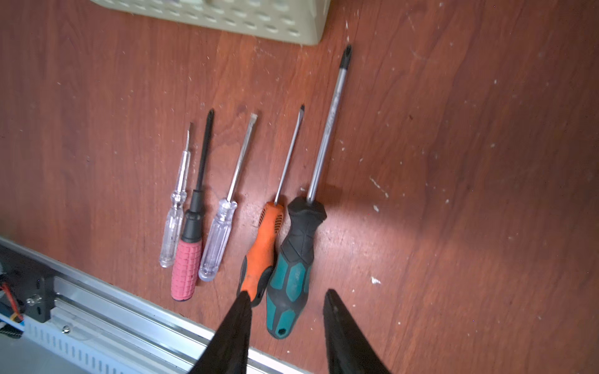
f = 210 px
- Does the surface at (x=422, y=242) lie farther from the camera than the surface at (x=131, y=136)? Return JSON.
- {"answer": false}
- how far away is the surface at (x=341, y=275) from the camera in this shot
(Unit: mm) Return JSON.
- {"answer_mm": 173}
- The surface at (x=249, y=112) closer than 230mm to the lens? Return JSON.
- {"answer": true}
